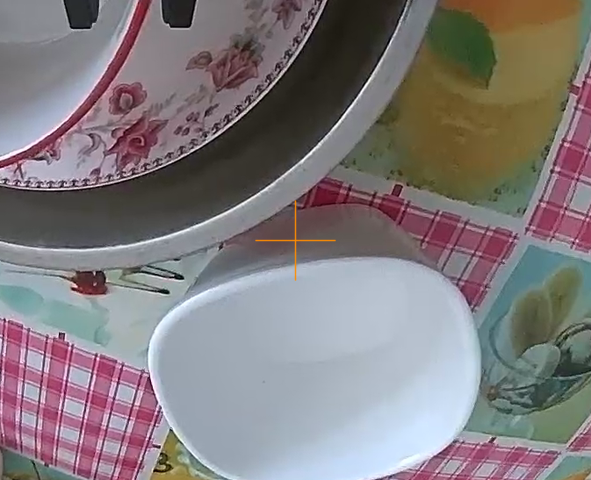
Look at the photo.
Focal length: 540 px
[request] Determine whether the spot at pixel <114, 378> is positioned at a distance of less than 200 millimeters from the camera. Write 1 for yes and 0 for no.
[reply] 0
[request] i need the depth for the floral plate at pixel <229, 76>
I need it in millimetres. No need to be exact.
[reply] 139
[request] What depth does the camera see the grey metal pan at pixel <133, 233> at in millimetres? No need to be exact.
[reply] 154
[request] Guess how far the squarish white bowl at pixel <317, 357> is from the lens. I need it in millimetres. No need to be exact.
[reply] 246
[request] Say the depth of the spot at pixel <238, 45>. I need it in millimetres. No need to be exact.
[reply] 139
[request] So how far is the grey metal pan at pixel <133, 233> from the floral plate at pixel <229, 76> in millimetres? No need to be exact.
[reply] 54
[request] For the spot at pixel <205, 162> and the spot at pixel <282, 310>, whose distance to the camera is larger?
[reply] spot at pixel <282, 310>
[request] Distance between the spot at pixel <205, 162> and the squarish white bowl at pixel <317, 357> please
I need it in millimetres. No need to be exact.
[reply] 131
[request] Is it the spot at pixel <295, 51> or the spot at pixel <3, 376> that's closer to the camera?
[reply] spot at pixel <295, 51>
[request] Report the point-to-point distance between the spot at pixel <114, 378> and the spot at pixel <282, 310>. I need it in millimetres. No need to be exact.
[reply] 100
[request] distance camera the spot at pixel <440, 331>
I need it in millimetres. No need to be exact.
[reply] 187
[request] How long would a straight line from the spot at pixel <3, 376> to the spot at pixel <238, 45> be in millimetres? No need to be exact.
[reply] 239
